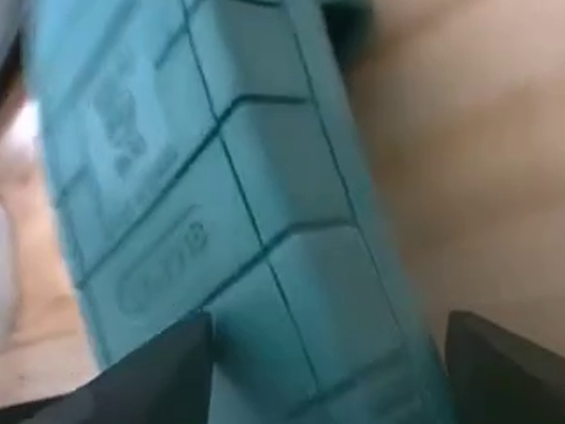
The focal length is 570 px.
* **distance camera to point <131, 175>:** 0.131 m.
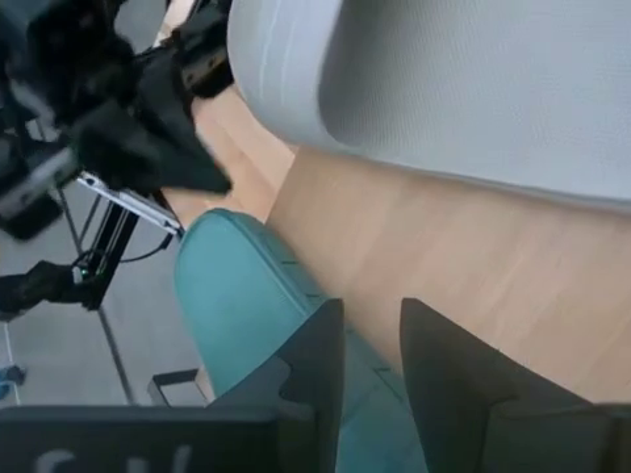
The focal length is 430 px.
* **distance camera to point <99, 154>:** 0.239 m.
